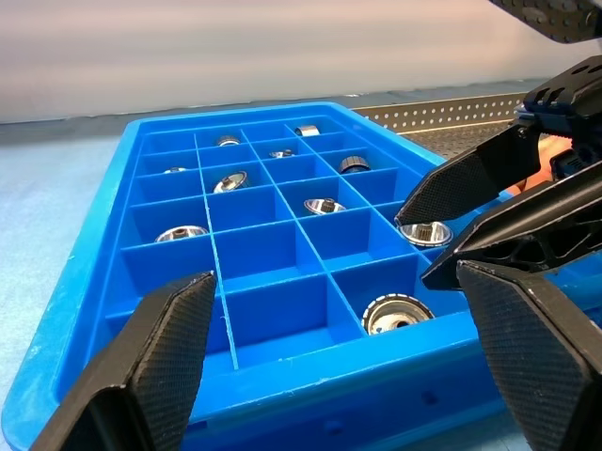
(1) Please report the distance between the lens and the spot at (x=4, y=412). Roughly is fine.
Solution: The depth is 10 centimeters.
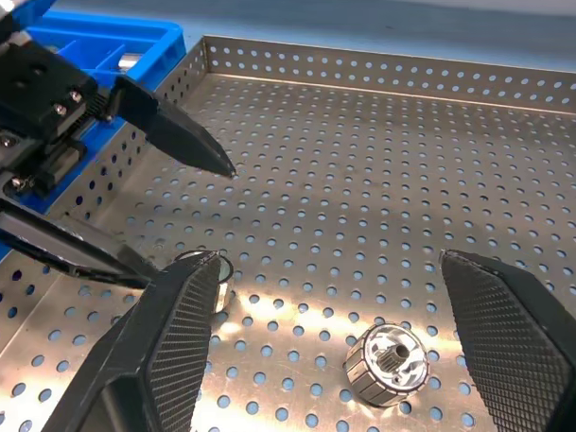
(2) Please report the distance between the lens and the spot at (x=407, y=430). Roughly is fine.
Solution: The depth is 19 centimeters.
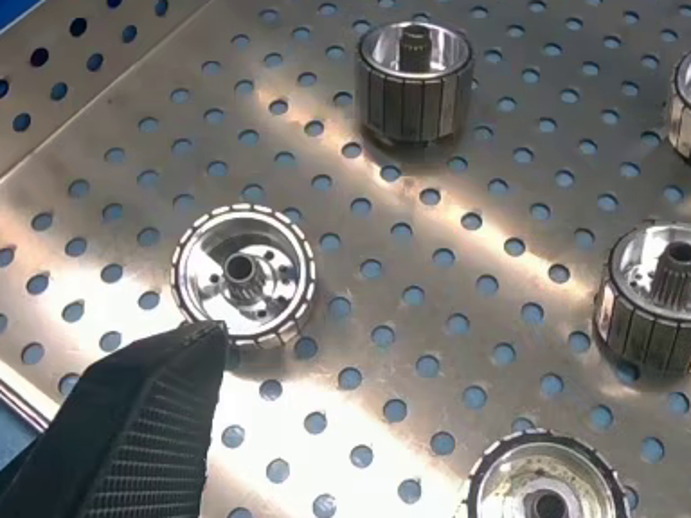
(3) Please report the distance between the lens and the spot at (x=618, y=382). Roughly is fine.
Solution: The depth is 20 centimeters.
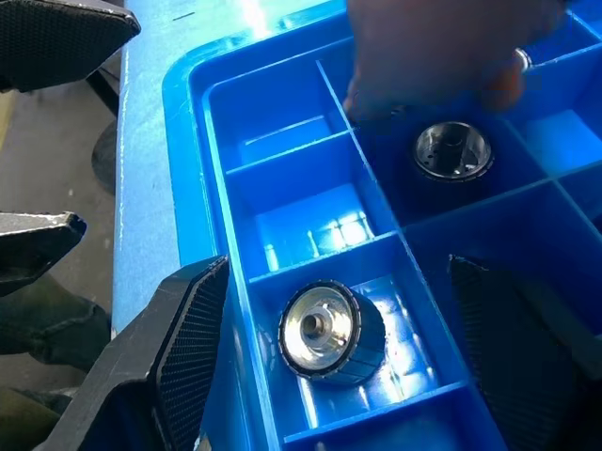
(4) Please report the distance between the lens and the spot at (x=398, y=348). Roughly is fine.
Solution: The depth is 14 centimeters.
